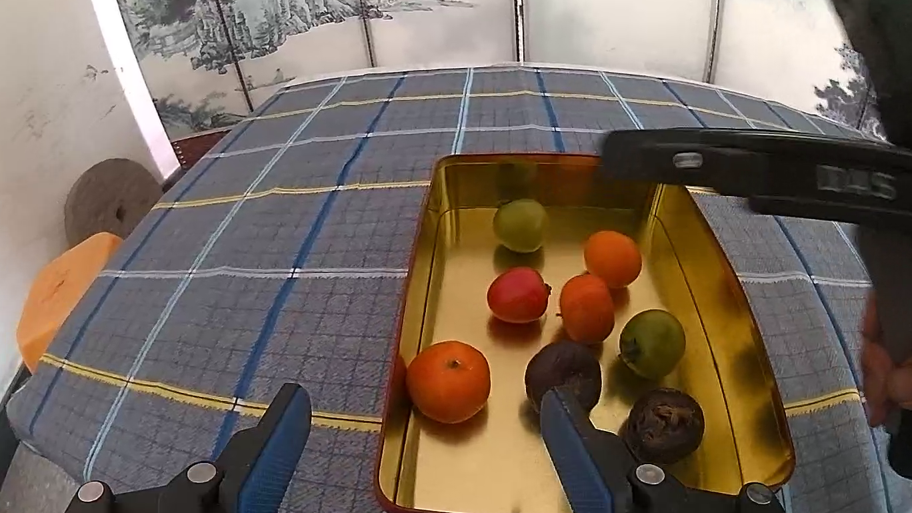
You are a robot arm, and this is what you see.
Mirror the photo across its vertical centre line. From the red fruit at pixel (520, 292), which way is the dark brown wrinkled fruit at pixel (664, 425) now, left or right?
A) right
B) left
B
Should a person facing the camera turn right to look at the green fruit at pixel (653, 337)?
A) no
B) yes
A
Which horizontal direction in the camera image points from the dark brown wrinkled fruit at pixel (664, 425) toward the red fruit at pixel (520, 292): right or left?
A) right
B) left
B
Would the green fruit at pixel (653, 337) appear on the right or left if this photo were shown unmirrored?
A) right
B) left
A
